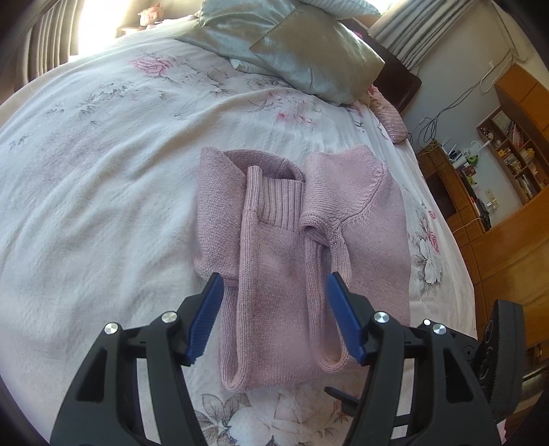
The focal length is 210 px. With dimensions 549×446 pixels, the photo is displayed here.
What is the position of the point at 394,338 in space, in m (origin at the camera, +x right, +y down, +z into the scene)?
(0.044, 0.042, 0.061)

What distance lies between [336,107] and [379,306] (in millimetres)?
667

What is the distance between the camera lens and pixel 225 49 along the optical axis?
46.6 cm

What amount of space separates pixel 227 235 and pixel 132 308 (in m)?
0.11

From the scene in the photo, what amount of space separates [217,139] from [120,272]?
0.734 ft

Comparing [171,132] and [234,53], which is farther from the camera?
[234,53]

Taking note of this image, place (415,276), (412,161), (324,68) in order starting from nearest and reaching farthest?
(415,276)
(324,68)
(412,161)

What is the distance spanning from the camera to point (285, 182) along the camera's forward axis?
0.905 feet

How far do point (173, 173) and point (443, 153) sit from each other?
2.53 m

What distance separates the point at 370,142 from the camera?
59.0 cm

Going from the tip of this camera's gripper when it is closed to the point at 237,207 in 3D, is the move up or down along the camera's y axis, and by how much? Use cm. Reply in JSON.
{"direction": "up", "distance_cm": 5.4}

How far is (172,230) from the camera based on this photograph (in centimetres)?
19.1

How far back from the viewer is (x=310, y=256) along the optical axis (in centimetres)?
23.1

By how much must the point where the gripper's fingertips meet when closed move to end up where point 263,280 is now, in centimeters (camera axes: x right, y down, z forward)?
(-1.1, 1.7, 6.6)

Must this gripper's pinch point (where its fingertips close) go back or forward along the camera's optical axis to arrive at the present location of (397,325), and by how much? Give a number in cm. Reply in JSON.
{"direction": "back", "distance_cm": 6.3}

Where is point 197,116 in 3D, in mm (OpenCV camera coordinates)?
(-114, -159, 265)

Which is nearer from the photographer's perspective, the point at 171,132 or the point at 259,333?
the point at 259,333

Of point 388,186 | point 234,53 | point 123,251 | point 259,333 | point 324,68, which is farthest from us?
point 324,68

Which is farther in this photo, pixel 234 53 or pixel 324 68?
pixel 324 68

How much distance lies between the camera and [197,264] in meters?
0.18

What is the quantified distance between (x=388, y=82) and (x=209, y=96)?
1.68 metres

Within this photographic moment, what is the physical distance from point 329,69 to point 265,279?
2.258ft

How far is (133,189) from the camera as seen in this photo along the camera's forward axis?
18.1 cm

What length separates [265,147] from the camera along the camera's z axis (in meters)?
0.33

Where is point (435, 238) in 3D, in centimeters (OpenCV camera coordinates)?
(53.6, 4.5, 55.3)

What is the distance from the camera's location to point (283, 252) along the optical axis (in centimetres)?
22.9

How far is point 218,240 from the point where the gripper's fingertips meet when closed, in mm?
78
